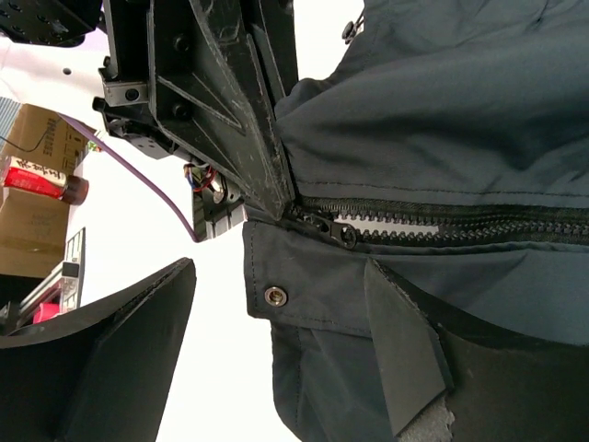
<question>Starting a slow upward pan at the bottom of the picture, which would a viewer see before the other: the zipper at (460, 226) or the metal snap at (274, 296)?</question>
<answer>the metal snap</answer>
<question>If the photo were cut vertically halfway between the zipper at (460, 226) and the metal snap at (274, 296), would the zipper at (460, 226) be on the left or right piece?</question>
<answer>right</answer>
<question>If this photo were turned upside down, would the metal snap at (274, 296) show up to the right or left of the zipper at (460, 226)?</question>
<answer>right</answer>
